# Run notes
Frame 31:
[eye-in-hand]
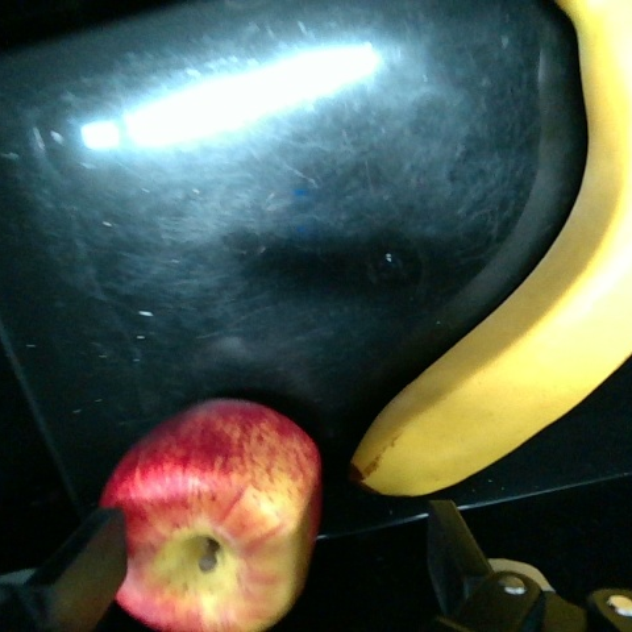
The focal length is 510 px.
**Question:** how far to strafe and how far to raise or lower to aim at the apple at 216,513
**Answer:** The lateral and vertical move bringing the gripper in line with the apple at 216,513 is 1.7 cm left and 0.9 cm up.

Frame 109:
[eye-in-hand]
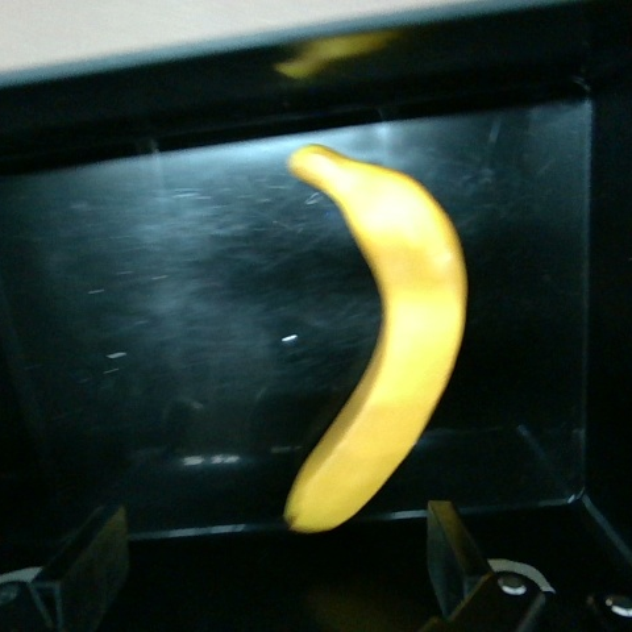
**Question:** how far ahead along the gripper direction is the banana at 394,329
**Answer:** Moving straight along its axis, the tool tip reaches the level of the banana at 394,329 after 3.8 cm.

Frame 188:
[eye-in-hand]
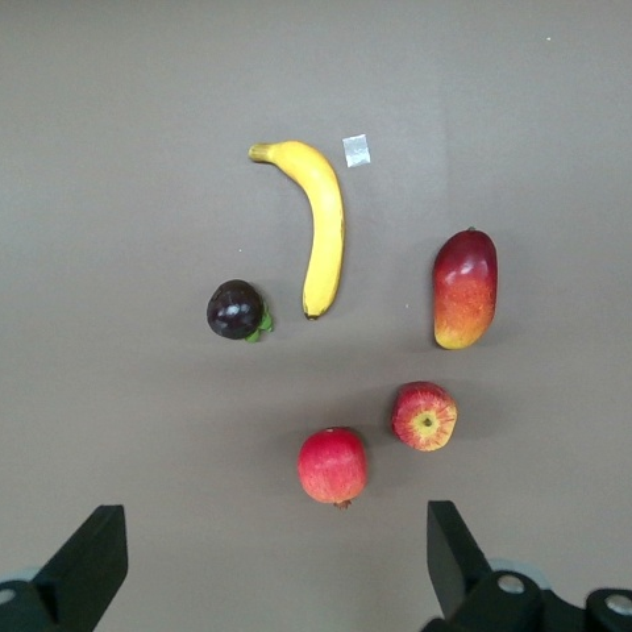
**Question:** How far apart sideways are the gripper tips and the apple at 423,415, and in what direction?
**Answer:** Measured sideways from the fingers, the position of the apple at 423,415 is 12.1 cm right.

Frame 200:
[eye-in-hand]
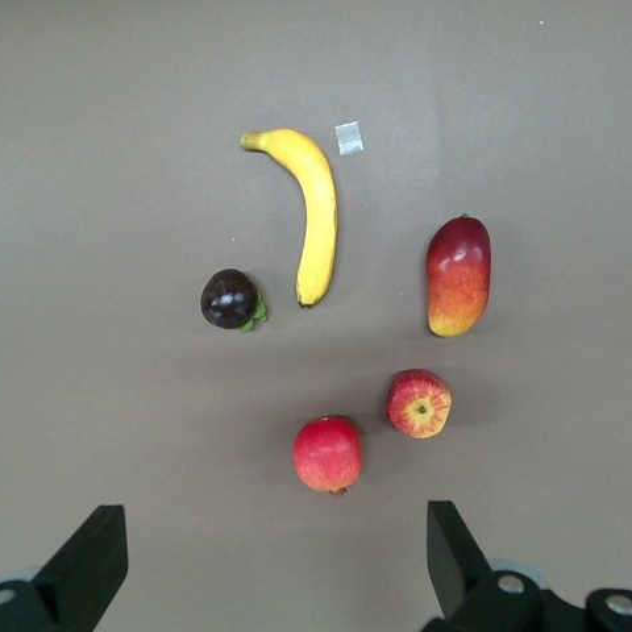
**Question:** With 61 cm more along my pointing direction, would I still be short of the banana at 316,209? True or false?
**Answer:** False

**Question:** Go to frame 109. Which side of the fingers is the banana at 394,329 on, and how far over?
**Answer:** The left/right gap between the gripper fingers and the banana at 394,329 measures 4.2 cm right.

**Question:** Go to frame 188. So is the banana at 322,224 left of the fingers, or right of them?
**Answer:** The side of the gripper that the banana at 322,224 is on is the right.

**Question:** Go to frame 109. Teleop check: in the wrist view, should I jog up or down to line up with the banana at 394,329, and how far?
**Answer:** From the hand camera's perspective, the banana at 394,329 is offset from the gripper centerline by 5.6 cm up.

